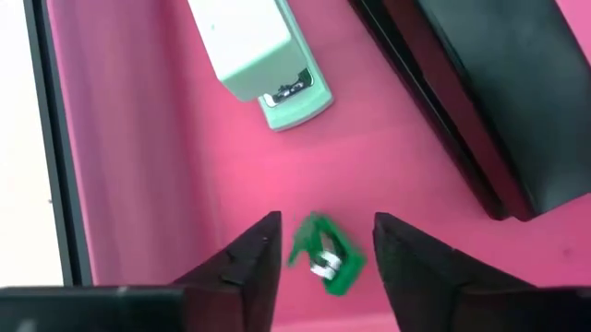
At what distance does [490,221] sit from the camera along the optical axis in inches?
4.91

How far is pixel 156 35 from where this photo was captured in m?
0.15

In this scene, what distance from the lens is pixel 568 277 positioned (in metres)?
0.12

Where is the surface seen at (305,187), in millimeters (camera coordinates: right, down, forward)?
(4, 9, 145)

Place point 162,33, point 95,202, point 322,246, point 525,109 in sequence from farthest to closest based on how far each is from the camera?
point 162,33, point 322,246, point 95,202, point 525,109

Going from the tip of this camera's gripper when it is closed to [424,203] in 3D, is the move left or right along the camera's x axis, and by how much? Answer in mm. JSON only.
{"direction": "right", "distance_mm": 46}

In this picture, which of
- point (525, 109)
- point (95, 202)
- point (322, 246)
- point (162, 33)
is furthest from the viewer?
point (162, 33)

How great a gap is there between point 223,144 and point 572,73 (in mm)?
135

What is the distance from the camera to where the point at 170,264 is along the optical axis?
5.08 inches

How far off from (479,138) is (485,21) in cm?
3.4

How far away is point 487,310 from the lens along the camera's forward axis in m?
0.05

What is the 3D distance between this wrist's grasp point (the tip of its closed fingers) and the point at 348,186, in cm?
3.4

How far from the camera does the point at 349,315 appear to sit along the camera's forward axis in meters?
0.14

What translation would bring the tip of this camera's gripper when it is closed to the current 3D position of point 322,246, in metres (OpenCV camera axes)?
(0.001, 0.014, 0.019)

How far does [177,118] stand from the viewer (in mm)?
150

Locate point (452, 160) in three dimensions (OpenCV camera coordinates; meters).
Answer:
(0.066, -0.003, 0.126)

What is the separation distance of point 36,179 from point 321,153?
183 mm

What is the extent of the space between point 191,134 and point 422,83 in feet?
0.37

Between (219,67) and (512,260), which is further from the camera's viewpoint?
(512,260)

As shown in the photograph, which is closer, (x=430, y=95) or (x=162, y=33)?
(x=430, y=95)

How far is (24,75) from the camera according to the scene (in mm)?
187

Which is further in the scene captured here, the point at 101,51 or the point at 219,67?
the point at 101,51

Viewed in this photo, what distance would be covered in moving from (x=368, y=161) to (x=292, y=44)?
66mm

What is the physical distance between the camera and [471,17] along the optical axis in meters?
0.08

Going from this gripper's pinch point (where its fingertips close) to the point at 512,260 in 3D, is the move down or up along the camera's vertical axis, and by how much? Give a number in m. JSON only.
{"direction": "down", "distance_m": 0.019}

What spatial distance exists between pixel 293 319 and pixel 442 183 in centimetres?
9.5

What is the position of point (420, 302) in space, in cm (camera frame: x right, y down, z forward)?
(3.0, 3.2, 7.2)
